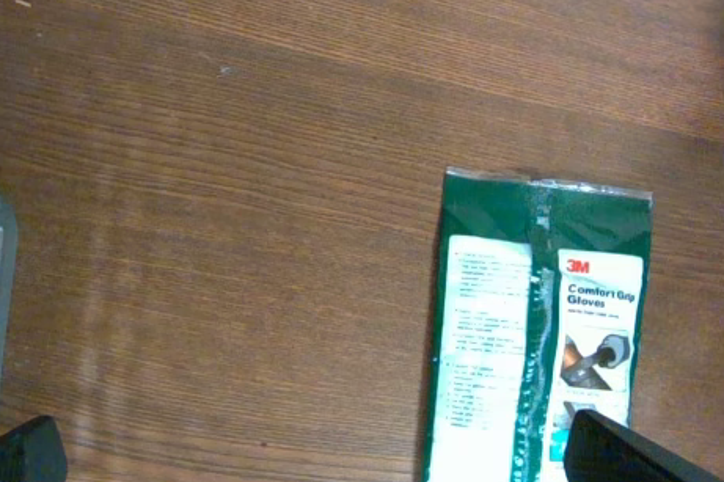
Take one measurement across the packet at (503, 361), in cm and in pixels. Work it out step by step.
Real span ≈ 12.8 cm
Edge pixels: (434, 356), (633, 371)
Span in the image = sqrt((633 - 434)^2 + (371 - 356)^2) = 200 px
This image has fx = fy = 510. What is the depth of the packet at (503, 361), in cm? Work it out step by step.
Depth = focal length * real span / span in the image = 510 * 12.8 / 200 = 32.6 cm
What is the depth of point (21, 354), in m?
0.304
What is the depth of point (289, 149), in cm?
32.4
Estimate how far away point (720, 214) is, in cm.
34.9
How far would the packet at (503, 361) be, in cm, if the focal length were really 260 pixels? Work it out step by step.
Depth = focal length * real span / span in the image = 260 * 12.8 / 200 = 16.6 cm
